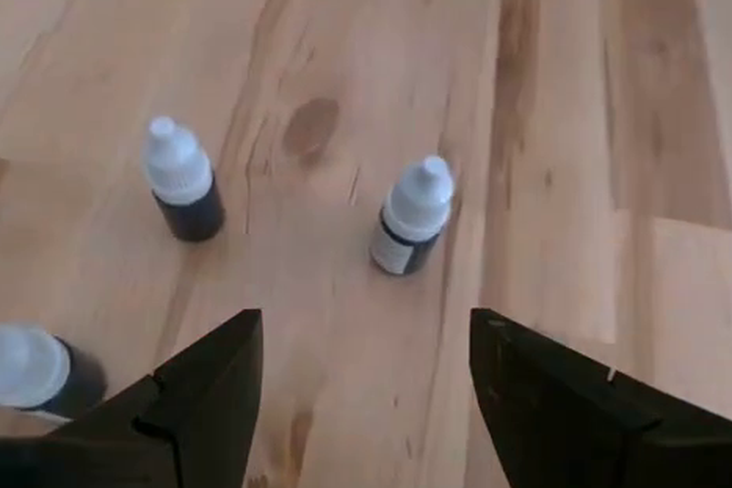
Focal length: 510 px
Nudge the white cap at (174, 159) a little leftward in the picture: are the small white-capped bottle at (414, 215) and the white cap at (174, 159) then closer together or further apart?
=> further apart
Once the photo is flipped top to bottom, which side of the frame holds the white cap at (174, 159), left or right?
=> left
